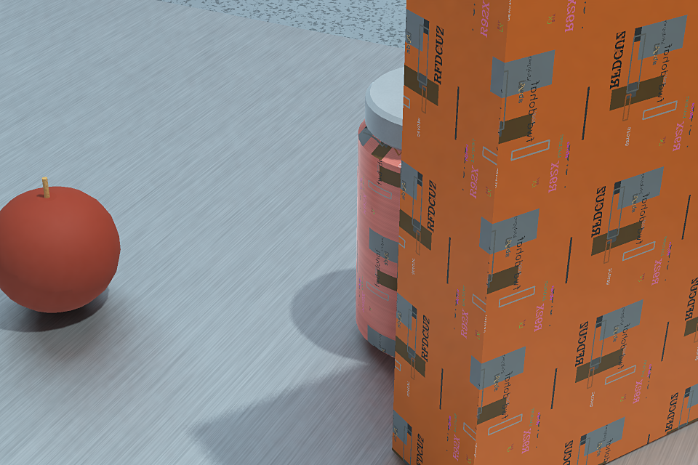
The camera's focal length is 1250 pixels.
**Question:** Need depth of the point at <631, 51> from the camera. Answer in cm. Leave out the unit.
**Answer:** 41.8

**Question:** Need depth of the point at <338, 352> from the camera. Answer in cm. Leave out the unit.
**Answer:** 58.9

**Question:** Which one is deeper in the image, the point at <555, 41> or the point at <696, 221>?
**Answer:** point at <696, 221>

**Question:** Let me know the depth of the point at <600, 373>. Answer in cm. Leave out the unit.
**Answer:** 49.1

**Question:** the depth at the point at <499, 379>, in cm? Leave out the unit.
**Answer:** 45.8

**Question:** distance from camera to the point at <520, 391>, in cm? Leave out the unit.
**Answer:** 46.9

